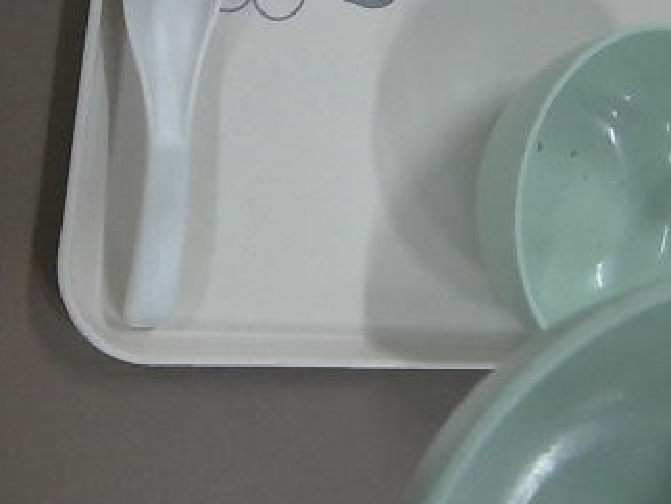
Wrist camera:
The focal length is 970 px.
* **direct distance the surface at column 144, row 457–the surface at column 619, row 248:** 215mm.
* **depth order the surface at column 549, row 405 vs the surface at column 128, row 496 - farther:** The surface at column 128, row 496.
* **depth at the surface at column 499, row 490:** 198mm.
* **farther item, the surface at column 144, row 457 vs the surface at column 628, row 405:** The surface at column 144, row 457.
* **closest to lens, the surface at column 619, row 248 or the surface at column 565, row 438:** The surface at column 565, row 438.
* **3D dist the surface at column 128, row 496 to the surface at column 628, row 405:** 200mm.
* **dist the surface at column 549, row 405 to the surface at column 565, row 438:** 10mm.
